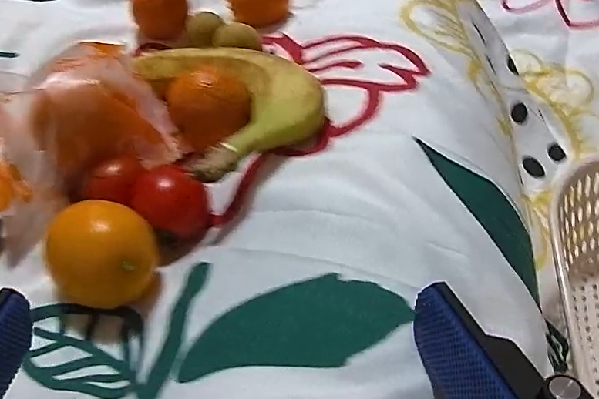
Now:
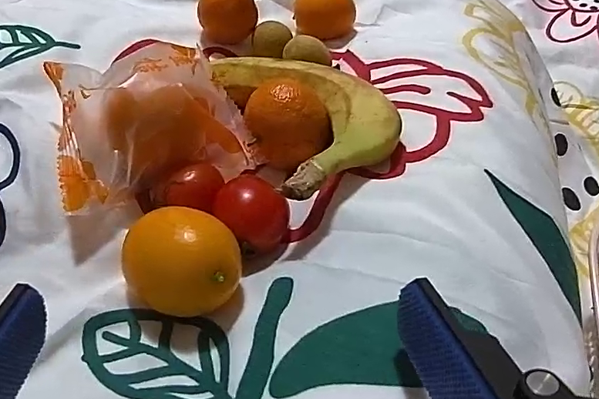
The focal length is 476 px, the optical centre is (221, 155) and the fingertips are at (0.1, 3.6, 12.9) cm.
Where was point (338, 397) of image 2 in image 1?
[244, 380]
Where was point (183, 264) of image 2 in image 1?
[95, 255]
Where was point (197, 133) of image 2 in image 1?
[118, 127]
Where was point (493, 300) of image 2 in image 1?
[420, 272]
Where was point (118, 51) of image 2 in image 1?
[52, 55]
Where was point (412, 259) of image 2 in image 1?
[333, 236]
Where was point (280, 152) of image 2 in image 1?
[204, 139]
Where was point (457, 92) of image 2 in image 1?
[390, 64]
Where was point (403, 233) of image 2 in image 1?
[324, 209]
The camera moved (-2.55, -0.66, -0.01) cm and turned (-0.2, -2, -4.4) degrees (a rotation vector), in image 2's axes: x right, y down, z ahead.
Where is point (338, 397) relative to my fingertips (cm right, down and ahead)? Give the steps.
Match in image 1: (244, 380)
Lens distortion: too large to triangulate
Depth ~ 11.0 cm
Right of the camera ~ 3.1 cm
Down from the camera ~ 6.3 cm
From the fingertips = (right, down, depth) - fingertips = (3.1, 6.3, 11.0) - (0.1, 3.6, 12.9) = (3.0, 2.7, -1.9) cm
Would the fingertips close on that exact spot? no
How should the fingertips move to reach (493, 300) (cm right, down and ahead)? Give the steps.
Match in image 1: (420, 272)
Lens distortion: too large to triangulate
Depth ~ 12.6 cm
Right of the camera ~ 8.5 cm
Down from the camera ~ 4.5 cm
From the fingertips = (right, down, depth) - fingertips = (8.5, 4.5, 12.6) - (0.1, 3.6, 12.9) = (8.4, 0.9, -0.3) cm
Would the fingertips close on that exact spot? no
